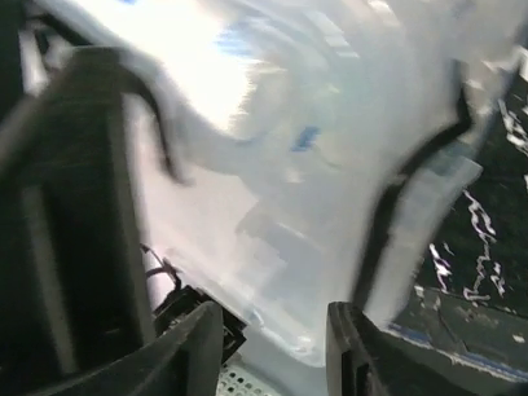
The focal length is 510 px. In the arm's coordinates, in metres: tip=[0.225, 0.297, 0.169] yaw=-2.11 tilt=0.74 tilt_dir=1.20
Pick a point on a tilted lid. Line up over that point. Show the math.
Tilted lid: at (275, 171)
Spot straight below the gripper: (519, 72)
Offset right in the picture ~ -0.020 m
Offset up in the picture ~ 0.026 m (measured parallel to the ground, though from here the point appears below the landing spot)
Picture right, in the arm's axes = (cos(yaw), sin(yaw)) = (cos(-2.11), sin(-2.11)) = (-0.513, -0.858)
Picture up, in the arm's axes = (-sin(yaw), cos(yaw)) = (0.858, -0.513)
Move = offset right * picture right + offset up * picture up = -0.020 * (-0.513, -0.858) + 0.026 * (0.858, -0.513) = (0.033, 0.004) m
Target = tip + move = (0.225, 0.297) + (0.033, 0.004) = (0.258, 0.301) m
Distance to move = sqrt(0.033**2 + 0.004**2) = 0.033 m
Lined up already (within 0.02 m)? 0.033 >= 0.02, so no
